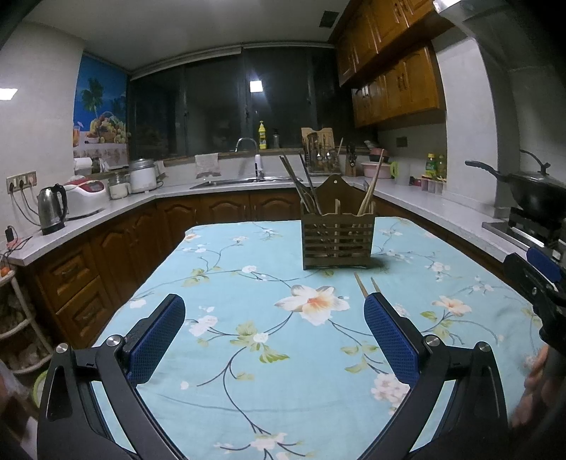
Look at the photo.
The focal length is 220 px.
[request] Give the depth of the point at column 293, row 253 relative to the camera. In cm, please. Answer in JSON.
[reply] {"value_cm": 51.2}
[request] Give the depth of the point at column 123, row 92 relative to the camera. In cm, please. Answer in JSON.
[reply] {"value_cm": 161.4}
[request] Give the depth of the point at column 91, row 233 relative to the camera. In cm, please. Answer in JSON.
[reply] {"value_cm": 79.7}
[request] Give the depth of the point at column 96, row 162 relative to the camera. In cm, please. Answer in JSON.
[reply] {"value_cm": 130.6}
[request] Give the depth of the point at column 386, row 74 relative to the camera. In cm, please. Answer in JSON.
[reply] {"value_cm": 105.2}
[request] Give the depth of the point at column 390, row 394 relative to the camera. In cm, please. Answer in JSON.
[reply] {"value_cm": 15.6}
